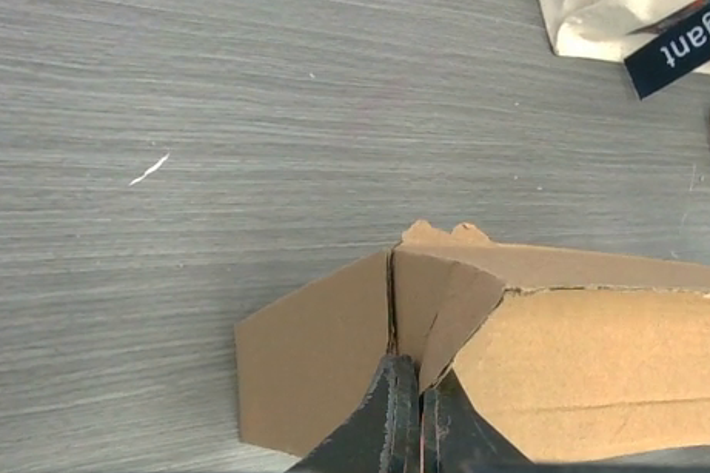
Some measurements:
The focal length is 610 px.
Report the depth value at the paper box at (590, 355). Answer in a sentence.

Its depth is about 20 cm.

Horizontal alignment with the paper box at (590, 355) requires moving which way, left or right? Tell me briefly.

Right!

